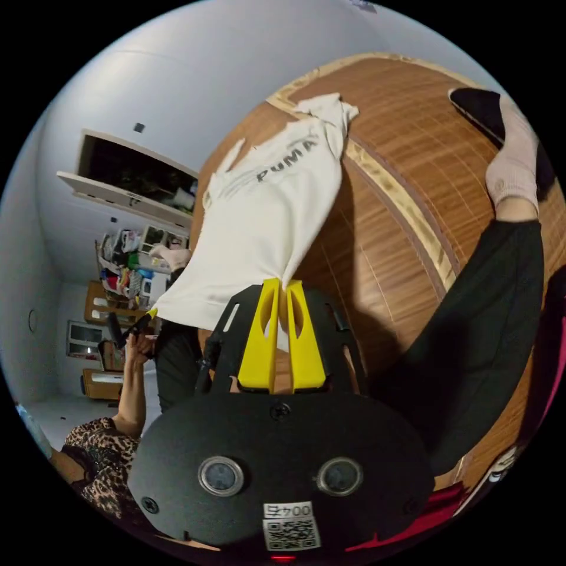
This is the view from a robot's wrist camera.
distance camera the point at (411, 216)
20.7 centimetres.
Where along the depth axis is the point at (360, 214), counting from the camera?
26.5 centimetres.
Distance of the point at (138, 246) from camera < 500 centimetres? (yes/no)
Yes.
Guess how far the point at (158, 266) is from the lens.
236.3 centimetres.
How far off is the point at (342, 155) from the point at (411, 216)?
22.6 centimetres.
